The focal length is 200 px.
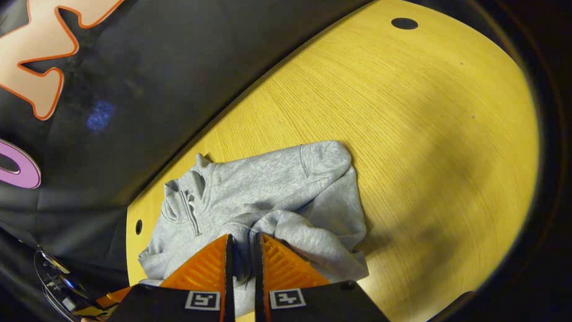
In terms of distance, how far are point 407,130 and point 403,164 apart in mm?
47

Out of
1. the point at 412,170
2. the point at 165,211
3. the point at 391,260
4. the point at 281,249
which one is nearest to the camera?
the point at 281,249

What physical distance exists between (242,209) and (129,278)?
0.540 meters

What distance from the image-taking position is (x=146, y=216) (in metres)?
0.423

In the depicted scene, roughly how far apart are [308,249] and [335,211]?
82mm

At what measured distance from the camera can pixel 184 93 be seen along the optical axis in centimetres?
30.5

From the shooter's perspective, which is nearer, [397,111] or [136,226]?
[397,111]

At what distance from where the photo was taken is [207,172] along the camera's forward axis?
31.5 cm

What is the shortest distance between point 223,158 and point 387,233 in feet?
0.992

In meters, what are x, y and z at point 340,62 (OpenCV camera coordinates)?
(0.106, -0.191, 0.303)

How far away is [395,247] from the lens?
163mm

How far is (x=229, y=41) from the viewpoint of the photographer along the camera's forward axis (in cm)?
26.5

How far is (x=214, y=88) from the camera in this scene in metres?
0.325

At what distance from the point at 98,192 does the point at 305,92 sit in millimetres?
584

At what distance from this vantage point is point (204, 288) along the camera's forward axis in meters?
0.070

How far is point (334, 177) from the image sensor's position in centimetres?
21.3

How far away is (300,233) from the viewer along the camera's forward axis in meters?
0.129

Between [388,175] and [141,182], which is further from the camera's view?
[141,182]

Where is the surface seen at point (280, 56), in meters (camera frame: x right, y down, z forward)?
(-0.001, -0.233, 0.346)

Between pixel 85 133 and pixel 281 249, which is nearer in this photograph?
pixel 281 249

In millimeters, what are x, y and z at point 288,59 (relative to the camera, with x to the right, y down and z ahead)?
(16, -244, 379)

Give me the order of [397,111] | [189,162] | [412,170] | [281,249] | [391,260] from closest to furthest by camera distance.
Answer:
[281,249]
[391,260]
[412,170]
[397,111]
[189,162]

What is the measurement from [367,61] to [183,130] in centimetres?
38.1
